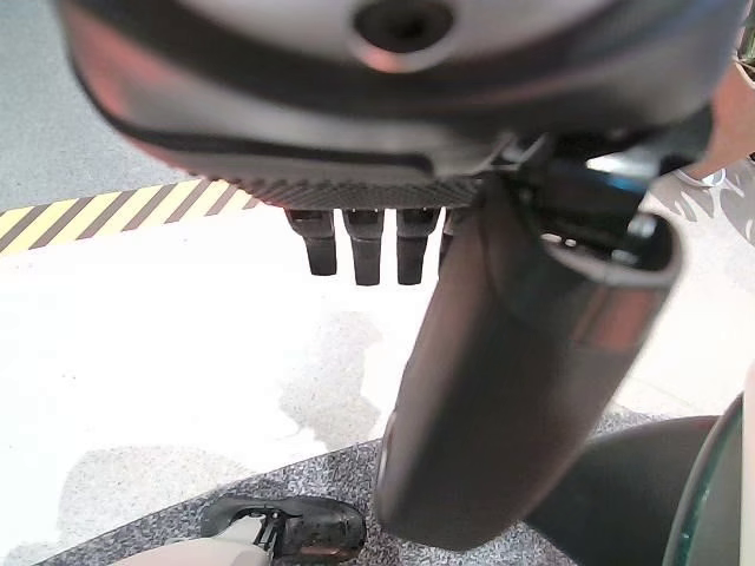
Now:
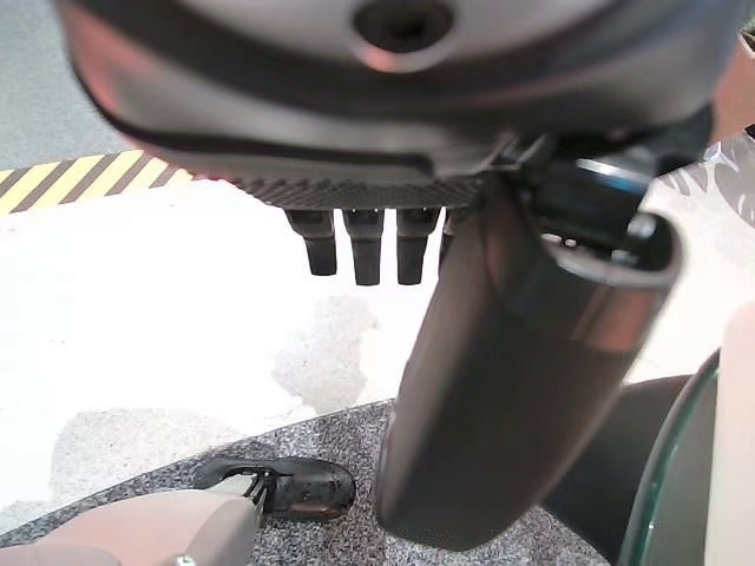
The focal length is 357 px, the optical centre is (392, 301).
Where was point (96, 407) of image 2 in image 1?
[104, 444]
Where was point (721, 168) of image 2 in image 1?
[726, 193]
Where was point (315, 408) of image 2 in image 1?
[324, 444]
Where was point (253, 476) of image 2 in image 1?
[262, 519]
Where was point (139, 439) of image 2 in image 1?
[147, 477]
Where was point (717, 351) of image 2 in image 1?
[740, 397]
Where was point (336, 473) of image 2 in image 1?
[346, 513]
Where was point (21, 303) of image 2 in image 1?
[35, 338]
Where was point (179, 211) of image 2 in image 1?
[193, 245]
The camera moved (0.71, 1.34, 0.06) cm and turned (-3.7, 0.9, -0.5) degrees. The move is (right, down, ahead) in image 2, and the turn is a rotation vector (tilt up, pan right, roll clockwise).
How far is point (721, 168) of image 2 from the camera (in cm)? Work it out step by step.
Same point in image 1: (726, 193)
Lens distortion: small
Without the rotation = (726, 193) rotated by (3.7, -0.9, 0.5) degrees = (724, 172)
Disparity in y = 172 - 168 = 4 px, too small to triangulate
Depth by eye ≈ 100.5 cm
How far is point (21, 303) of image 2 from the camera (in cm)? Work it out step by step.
Same point in image 1: (35, 338)
Lens distortion: small
Without the rotation = (35, 338) rotated by (3.7, -0.9, 0.5) degrees = (25, 312)
Disparity in y = 312 - 303 = 9 px, too small to triangulate
Depth by eye ≈ 51.1 cm
